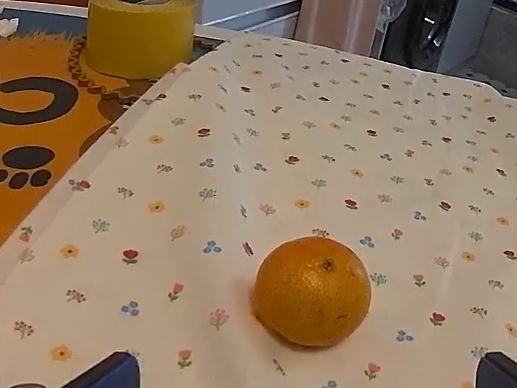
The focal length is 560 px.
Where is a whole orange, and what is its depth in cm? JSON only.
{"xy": [309, 285], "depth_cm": 19.4}
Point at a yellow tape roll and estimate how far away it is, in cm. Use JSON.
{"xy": [139, 22], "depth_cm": 34.2}
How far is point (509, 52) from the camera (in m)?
2.608
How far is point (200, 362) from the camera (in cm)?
19.1
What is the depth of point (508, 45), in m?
2.595
